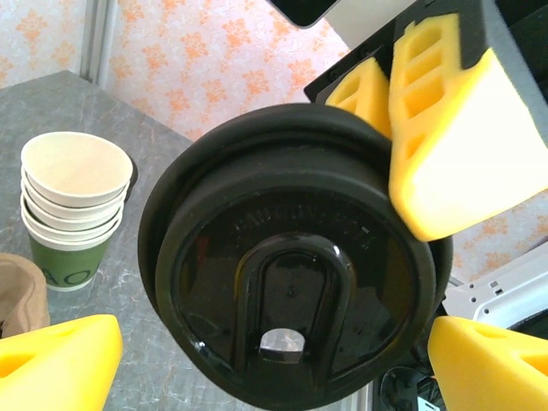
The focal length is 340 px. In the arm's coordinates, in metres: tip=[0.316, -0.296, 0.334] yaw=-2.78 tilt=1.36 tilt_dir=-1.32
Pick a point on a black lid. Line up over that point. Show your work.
Black lid: at (282, 274)
Where the gripper would land: (274, 330)
Error right in the image: about -0.006 m (as if seen from straight overhead; perspective puts the point's pixel right of the landing spot)
Error up in the image: about 0.004 m
Image right, in the arm's axes = (cos(yaw), sin(yaw)) = (cos(-2.78), sin(-2.78)) = (-0.935, -0.354)
Image up, in the arm's axes = (-sin(yaw), cos(yaw)) = (0.354, -0.935)
Move = error right * image right + error up * image up = -0.006 * (-0.935, -0.354) + 0.004 * (0.354, -0.935) = (0.007, -0.002) m
Target = tip + move = (0.316, -0.296) + (0.007, -0.002) = (0.323, -0.298) m
Length of the move = sqrt(0.007^2 + (-0.002)^2) = 0.007 m
Lined up before moving (within 0.02 m)? 0.007 < 0.02, so yes
